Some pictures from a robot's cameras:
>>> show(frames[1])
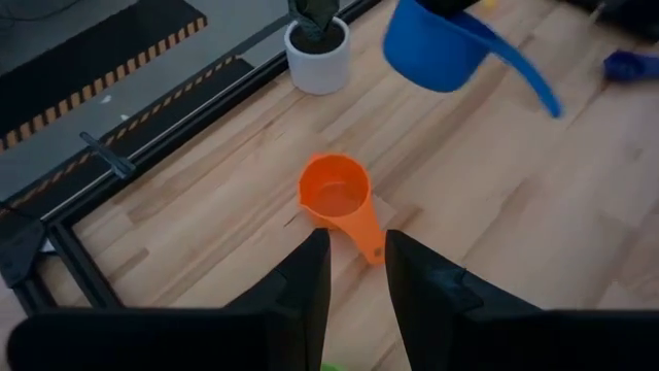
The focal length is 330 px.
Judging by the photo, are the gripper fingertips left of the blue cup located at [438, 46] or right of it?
Left
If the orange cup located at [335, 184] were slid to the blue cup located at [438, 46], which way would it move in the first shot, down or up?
Up
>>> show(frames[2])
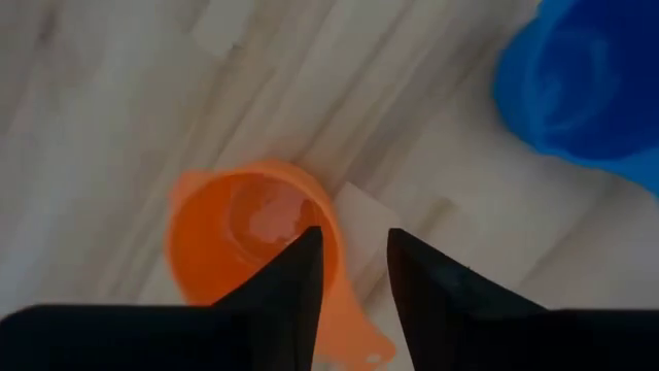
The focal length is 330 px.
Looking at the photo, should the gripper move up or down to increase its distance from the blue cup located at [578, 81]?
Down
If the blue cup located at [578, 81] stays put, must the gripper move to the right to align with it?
Yep
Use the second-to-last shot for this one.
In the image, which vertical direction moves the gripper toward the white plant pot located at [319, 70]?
Up
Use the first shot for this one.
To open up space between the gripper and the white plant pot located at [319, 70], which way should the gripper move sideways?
Right
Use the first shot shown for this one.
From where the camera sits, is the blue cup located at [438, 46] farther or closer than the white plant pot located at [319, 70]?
Closer
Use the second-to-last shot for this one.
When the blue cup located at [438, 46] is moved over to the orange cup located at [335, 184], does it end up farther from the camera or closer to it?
Farther
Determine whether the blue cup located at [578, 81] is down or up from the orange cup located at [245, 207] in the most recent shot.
Up
